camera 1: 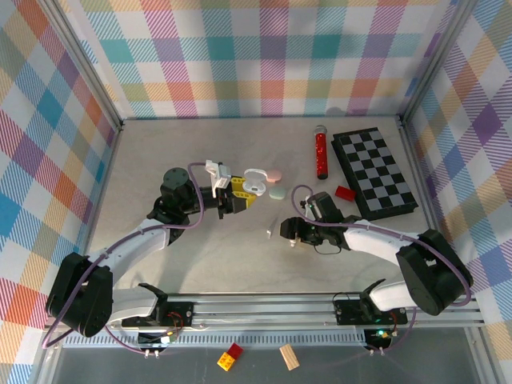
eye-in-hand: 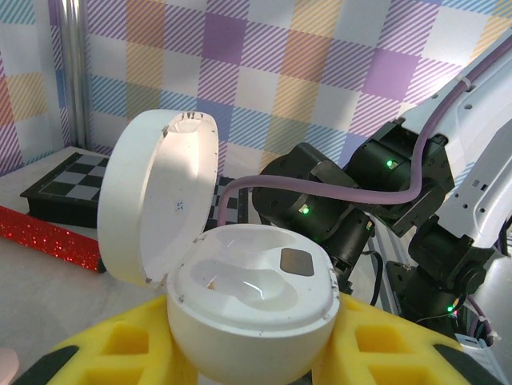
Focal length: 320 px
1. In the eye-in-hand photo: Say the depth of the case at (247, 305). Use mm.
Depth: 63 millimeters.
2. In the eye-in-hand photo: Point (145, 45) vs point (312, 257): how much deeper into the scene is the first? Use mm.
Just about 613 millimeters.
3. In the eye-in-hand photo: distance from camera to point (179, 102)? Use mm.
Looks like 739 millimeters.
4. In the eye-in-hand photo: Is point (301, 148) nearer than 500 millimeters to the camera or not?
yes
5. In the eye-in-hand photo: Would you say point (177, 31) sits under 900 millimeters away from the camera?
yes
